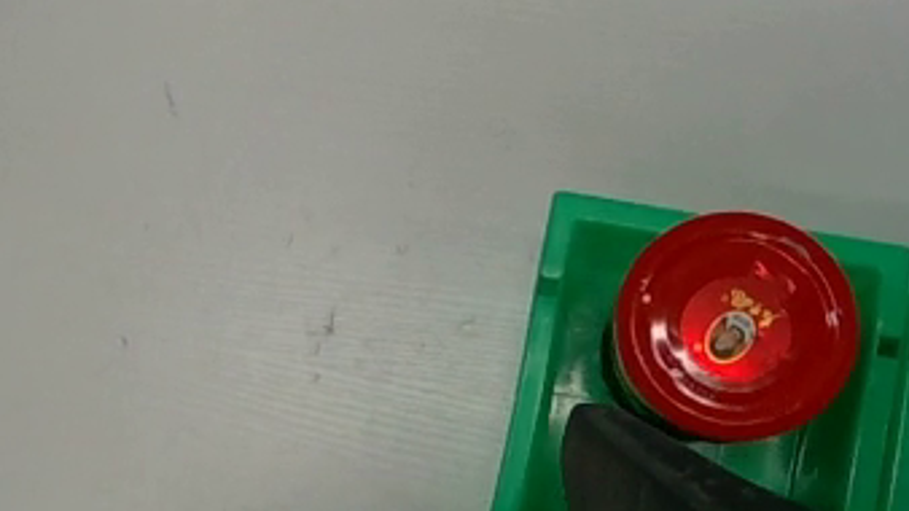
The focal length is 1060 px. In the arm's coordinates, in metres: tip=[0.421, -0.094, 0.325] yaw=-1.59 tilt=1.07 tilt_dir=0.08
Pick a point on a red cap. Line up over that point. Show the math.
Red cap: at (732, 326)
Where the gripper would land: (419, 467)
Error right in the picture ~ 0.099 m
Error up in the picture ~ 0.037 m
Picture right, in the arm's axes = (cos(yaw), sin(yaw)) = (cos(-1.59), sin(-1.59)) = (-0.019, -1.000)
Picture up, in the arm's axes = (-sin(yaw), cos(yaw)) = (1.000, -0.019)
Move = error right * picture right + error up * picture up = 0.099 * (-0.019, -1.000) + 0.037 * (1.000, -0.019) = (0.035, -0.100) m
Target = tip + move = (0.421, -0.094) + (0.035, -0.100) = (0.456, -0.194) m
Distance to move = sqrt(0.035**2 + (-0.100)**2) = 0.106 m
Lined up to begin with (within 0.02 m)? 0.106 >= 0.02, so no
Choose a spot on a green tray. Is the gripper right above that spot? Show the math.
Green tray: at (829, 466)
Where the gripper would land: (419, 467)
Error right in the picture ~ 0.144 m
Error up in the picture ~ -0.001 m
Picture right, in the arm's axes = (cos(yaw), sin(yaw)) = (cos(-1.59), sin(-1.59)) = (-0.019, -1.000)
Picture up, in the arm's axes = (-sin(yaw), cos(yaw)) = (1.000, -0.019)
Move = error right * picture right + error up * picture up = 0.144 * (-0.019, -1.000) + (-0.001) * (1.000, -0.019) = (-0.004, -0.144) m
Target = tip + move = (0.421, -0.094) + (-0.004, -0.144) = (0.417, -0.238) m
Distance to move = sqrt((-0.004)**2 + (-0.144)**2) = 0.144 m
Lined up (within 0.02 m)? 0.144 >= 0.02, so no
